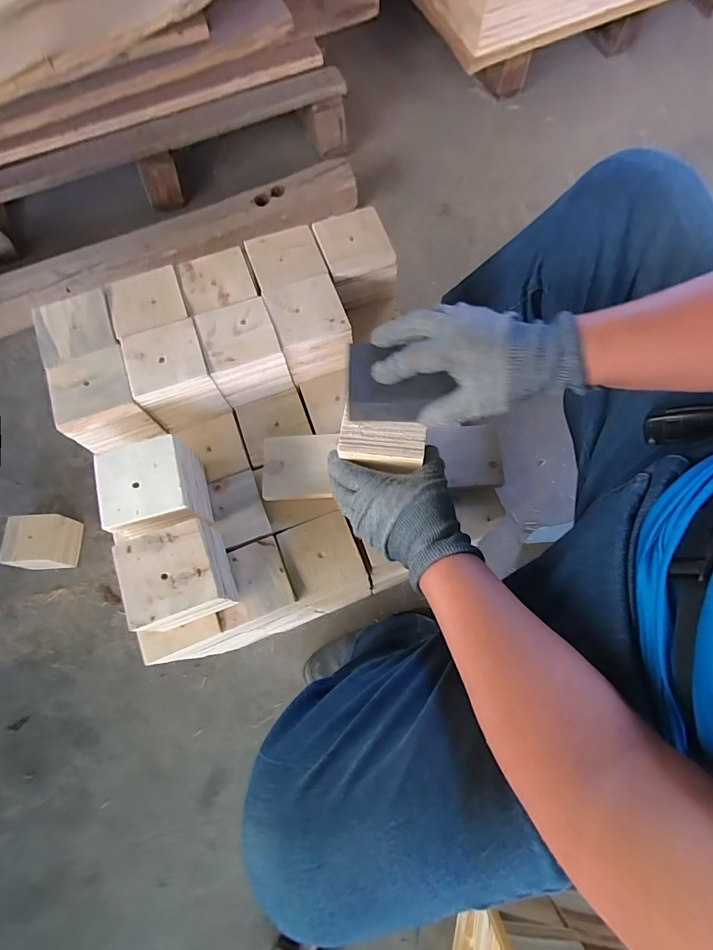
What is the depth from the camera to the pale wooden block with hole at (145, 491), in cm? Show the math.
Edges: (96, 491), (206, 476)
Actual size across the view ≈ 13.3 cm
Size in the image = √((206 − 96)² + (491 − 476)²) = 111 px
Focal length ≈ 400 px
Depth = focal length × actual size ÷ size in the image = 400 × 13.3 ÷ 111 = 47.9 cm
